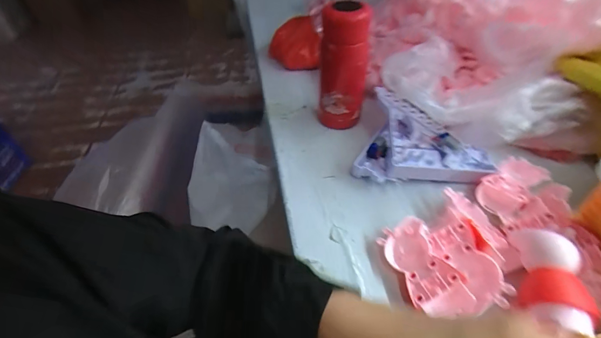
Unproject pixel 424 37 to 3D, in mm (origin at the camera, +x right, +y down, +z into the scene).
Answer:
(204, -217, 506)

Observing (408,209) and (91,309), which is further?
(408,209)

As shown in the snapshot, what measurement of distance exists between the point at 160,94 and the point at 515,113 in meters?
2.342

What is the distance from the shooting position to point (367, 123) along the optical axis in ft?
1.590

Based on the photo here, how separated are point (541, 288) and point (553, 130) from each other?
0.749 feet

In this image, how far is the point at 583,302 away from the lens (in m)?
0.251

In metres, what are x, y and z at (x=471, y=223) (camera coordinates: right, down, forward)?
(0.186, 0.059, 0.333)

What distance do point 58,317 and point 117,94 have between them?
257.4cm

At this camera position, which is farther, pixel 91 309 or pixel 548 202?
pixel 548 202

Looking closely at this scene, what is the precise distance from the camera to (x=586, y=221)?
0.319 m

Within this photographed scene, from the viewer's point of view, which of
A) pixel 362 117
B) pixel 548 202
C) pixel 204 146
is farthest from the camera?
pixel 204 146

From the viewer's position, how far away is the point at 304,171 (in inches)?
17.39

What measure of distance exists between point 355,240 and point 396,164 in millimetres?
109

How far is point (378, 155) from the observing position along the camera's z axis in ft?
1.445

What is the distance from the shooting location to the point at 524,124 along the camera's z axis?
35.3 cm

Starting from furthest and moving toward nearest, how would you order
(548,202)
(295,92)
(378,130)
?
(295,92) → (378,130) → (548,202)

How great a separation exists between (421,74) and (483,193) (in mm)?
179

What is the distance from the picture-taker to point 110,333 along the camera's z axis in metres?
0.200

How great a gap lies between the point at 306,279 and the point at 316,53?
530mm

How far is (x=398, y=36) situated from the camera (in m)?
0.517

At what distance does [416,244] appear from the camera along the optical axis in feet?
1.096

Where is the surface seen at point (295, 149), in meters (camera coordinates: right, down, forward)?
(-0.008, -0.030, 0.481)

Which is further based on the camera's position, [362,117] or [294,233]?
[362,117]
